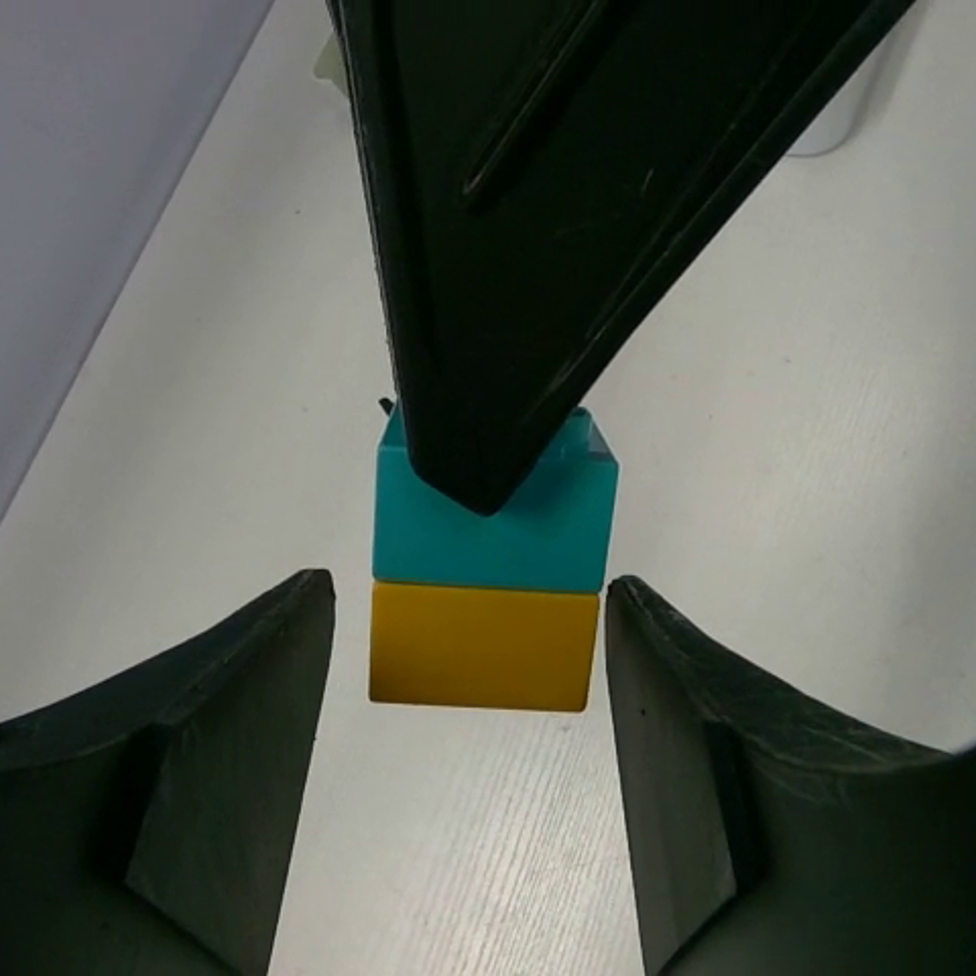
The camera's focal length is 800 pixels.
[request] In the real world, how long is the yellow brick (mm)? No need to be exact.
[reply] about 31 mm
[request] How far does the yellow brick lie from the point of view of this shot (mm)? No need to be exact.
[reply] about 111 mm
